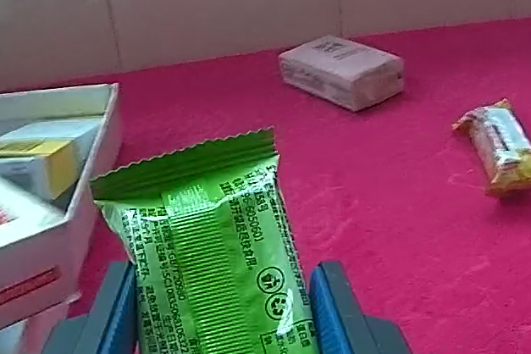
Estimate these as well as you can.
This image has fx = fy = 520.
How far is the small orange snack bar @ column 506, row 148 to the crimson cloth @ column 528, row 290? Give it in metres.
Around 0.077 m.
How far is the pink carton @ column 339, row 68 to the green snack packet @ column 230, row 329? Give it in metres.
Around 0.244 m.
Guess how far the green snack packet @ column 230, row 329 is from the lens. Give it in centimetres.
Around 10.3 cm.
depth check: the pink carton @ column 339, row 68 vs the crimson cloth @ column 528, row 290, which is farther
The pink carton.
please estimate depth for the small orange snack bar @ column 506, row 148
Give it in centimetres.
Around 23.0 cm.
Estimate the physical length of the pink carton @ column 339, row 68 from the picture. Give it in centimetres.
Around 8.4 cm.
